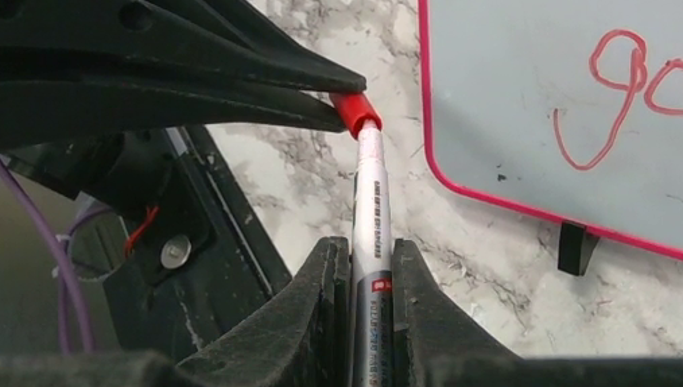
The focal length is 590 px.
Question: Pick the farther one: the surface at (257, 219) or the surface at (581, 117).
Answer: the surface at (257, 219)

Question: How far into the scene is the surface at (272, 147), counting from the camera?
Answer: 49.9 cm

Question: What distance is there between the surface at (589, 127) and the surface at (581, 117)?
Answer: 0.6 cm

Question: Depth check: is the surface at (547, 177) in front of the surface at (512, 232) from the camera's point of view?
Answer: yes

